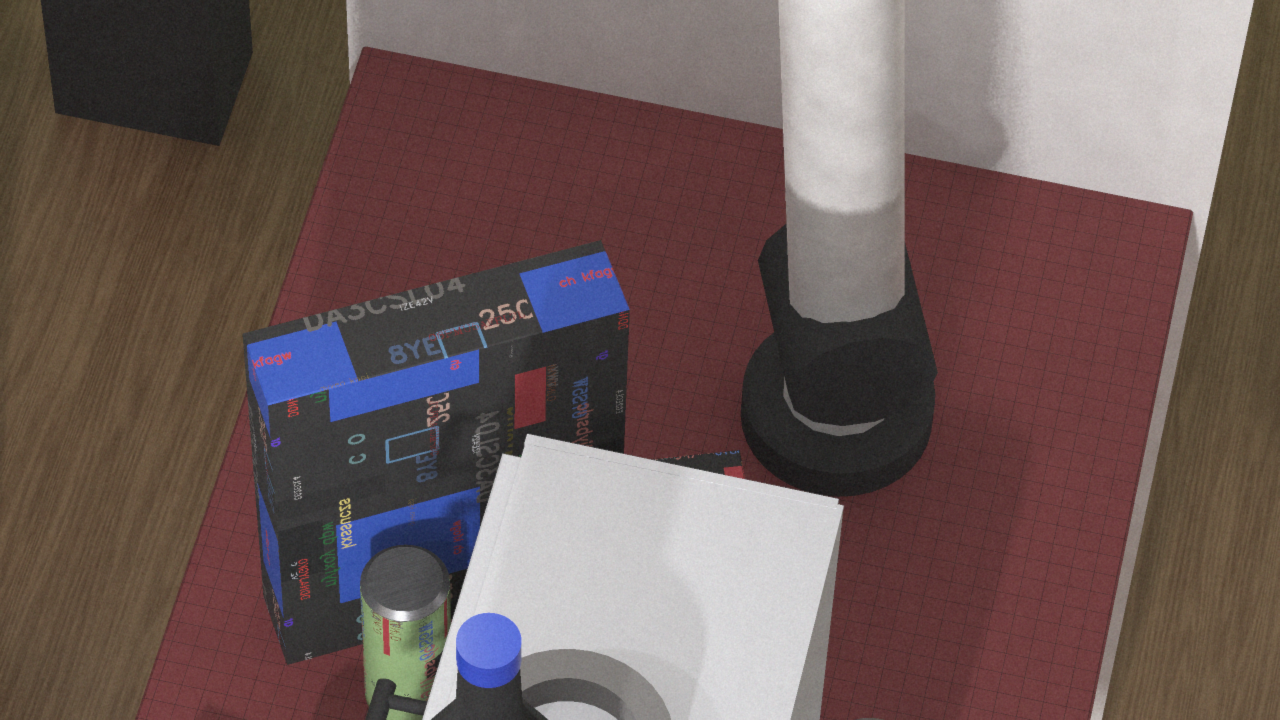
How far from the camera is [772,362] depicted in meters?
2.955

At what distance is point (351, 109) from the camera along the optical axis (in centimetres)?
310.5

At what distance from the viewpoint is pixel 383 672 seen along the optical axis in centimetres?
278.4

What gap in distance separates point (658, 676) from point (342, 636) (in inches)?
17.04

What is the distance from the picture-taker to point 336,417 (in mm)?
2657

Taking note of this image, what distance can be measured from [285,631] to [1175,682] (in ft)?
4.249

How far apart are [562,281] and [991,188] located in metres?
0.495

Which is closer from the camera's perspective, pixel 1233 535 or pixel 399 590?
pixel 399 590

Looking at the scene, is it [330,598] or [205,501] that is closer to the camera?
[330,598]

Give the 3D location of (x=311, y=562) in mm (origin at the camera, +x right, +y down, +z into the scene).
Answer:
(-196, 121, 2773)

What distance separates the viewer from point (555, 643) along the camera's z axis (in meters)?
2.476

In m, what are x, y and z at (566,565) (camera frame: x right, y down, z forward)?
(-0.040, 0.111, 2.504)

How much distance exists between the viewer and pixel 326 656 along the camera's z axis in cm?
286.4

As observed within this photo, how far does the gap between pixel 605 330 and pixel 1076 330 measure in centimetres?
45.6

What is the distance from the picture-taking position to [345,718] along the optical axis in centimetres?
284.0

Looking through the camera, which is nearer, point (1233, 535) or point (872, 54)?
point (872, 54)

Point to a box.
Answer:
[418, 423]

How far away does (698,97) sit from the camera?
3098mm
